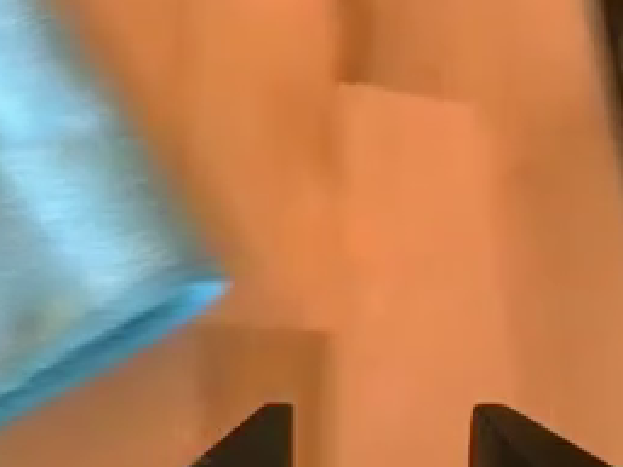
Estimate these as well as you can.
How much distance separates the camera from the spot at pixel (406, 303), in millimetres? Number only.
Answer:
190
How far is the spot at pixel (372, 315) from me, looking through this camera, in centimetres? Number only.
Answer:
18.6
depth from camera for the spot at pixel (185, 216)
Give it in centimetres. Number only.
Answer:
17.8
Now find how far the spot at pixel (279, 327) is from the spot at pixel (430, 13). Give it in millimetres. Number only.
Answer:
110
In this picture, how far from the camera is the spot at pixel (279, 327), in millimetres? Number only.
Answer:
176
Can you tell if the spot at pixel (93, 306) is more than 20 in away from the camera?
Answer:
No.
